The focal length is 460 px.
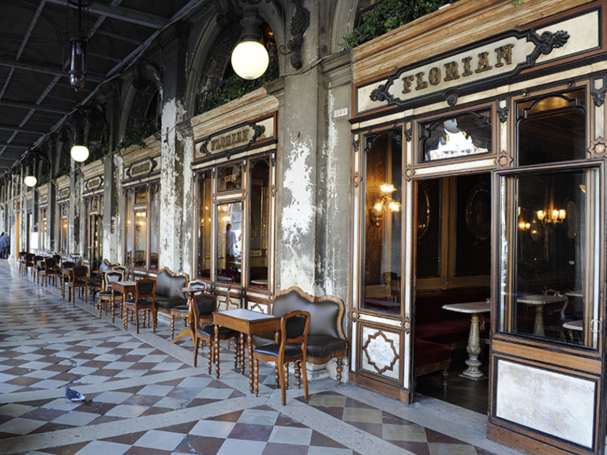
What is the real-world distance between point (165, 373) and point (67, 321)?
14.2 feet

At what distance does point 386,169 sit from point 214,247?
387 centimetres

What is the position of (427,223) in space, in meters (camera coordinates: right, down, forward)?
(1.91, -0.06, 7.06)

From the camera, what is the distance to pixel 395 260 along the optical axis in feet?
17.0

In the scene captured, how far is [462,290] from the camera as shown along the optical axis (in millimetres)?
7201

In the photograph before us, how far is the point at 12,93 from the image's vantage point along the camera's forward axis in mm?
12829

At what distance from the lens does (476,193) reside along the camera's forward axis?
759 centimetres

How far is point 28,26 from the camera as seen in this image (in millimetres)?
8622

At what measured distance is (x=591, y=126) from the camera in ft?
10.8

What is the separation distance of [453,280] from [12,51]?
9972 mm

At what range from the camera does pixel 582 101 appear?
336cm

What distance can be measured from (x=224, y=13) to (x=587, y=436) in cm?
686

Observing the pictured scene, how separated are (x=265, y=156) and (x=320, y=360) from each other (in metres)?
3.08

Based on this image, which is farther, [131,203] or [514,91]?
[131,203]

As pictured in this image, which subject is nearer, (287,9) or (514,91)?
(514,91)

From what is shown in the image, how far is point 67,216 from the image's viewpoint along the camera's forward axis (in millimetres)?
16755

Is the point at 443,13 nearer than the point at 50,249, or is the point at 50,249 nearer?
the point at 443,13

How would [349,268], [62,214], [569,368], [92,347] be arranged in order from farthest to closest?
[62,214], [92,347], [349,268], [569,368]

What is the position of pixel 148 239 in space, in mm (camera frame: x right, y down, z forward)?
(-3476, 268, 10341)

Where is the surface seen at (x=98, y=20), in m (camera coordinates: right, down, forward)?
(-3.71, -3.74, 8.34)

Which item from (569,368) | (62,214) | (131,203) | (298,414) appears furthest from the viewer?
(62,214)

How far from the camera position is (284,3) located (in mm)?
6028

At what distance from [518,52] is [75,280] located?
10714 millimetres
